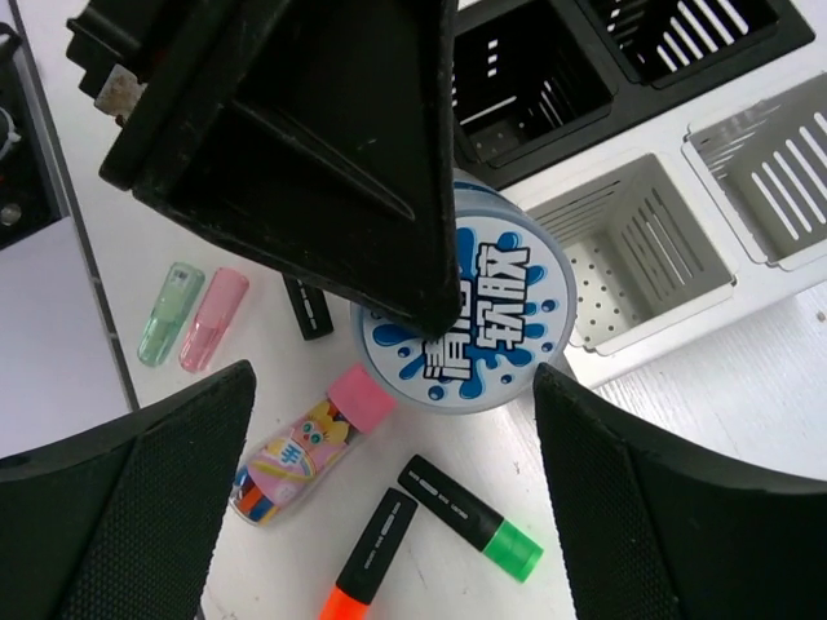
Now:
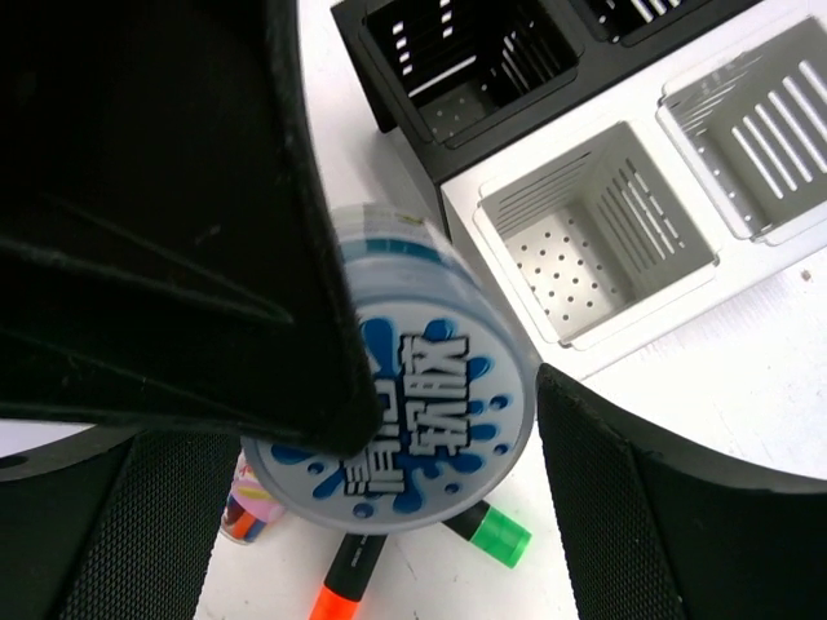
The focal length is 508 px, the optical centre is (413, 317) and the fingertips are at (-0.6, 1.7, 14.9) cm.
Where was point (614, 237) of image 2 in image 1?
[636, 265]
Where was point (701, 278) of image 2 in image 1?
[718, 296]
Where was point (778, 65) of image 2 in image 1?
[794, 115]
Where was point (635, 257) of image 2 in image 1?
[655, 283]
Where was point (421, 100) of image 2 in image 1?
[468, 130]
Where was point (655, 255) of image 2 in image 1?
[675, 280]
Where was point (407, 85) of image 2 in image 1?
[457, 115]
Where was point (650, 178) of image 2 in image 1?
[674, 207]
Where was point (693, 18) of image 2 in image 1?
[716, 69]
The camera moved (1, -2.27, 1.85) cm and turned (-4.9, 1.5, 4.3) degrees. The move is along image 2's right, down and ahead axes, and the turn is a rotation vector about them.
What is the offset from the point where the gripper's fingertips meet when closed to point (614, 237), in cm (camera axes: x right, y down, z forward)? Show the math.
Match in image 1: (636, 265)
Lens distortion: small
Without the rotation = (636, 265) rotated by (4.9, -1.5, -4.3) degrees = (617, 205)
Disparity in y = 205 - 237 = -32 px
Pixels from centre = 205 - 317 = -112 px
Depth = (focal length * move down - pixels from centre * move ahead) / disparity = (508 * (-2.27) - (-112) * 1.85) / (-32) = (-1153.16 - (-207.2)) / (-32) = -945.96 / (-32) = 29.6 cm
Right of the camera = (x - centre x) * depth / focal length = (614 - 413) * 29.6 / 508 = 11.7 cm
Down from the camera = (y - centre y) * depth / focal length = (237 - 317) * 29.6 / 508 = -4.7 cm
Offset = (right, down, depth) - fingertips = (11.7, -4.7, 29.6) - (-0.6, 1.7, 14.9) = (12.3, -6.4, 14.7) cm
Between the fingers? no
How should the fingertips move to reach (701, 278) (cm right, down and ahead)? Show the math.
Match in image 1: (718, 296)
Lens distortion: small
Without the rotation = (718, 296) rotated by (4.9, -1.5, -4.3) degrees = (699, 231)
Disparity in y = 231 - 278 = -47 px
Pixels from centre = 231 - 317 = -86 px
Depth = (focal length * move down - pixels from centre * move ahead) / disparity = (508 * (-2.27) - (-86) * 1.85) / (-47) = (-1153.16 - (-159.1)) / (-47) = -994.06 / (-47) = 21.2 cm
Right of the camera ~ 12.2 cm
Down from the camera ~ -1.7 cm
Offset = (right, down, depth) - fingertips = (12.2, -1.7, 21.2) - (-0.6, 1.7, 14.9) = (12.8, -3.4, 6.3) cm
Between the fingers? no
